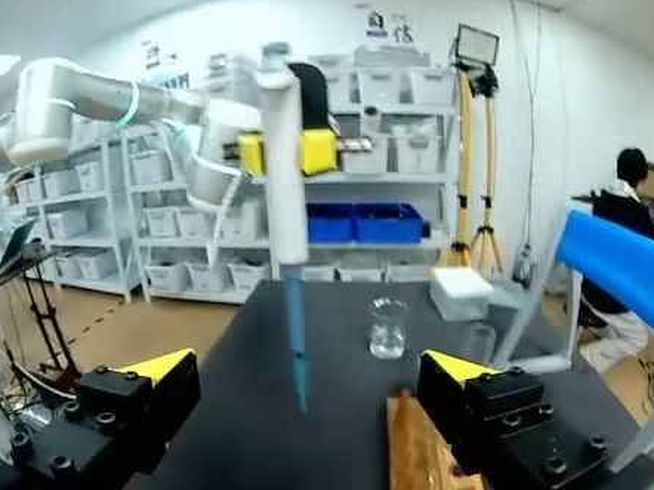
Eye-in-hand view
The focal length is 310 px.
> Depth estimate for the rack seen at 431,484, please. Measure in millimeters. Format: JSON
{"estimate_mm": 238}
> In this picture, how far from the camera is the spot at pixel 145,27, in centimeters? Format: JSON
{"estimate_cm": 208.8}
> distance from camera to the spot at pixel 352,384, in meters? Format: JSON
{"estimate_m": 0.434}
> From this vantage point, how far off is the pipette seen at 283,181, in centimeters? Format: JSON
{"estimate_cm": 18.8}
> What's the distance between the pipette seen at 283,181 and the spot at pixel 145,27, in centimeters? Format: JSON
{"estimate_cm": 329.0}
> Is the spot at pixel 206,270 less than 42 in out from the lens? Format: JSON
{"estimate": false}
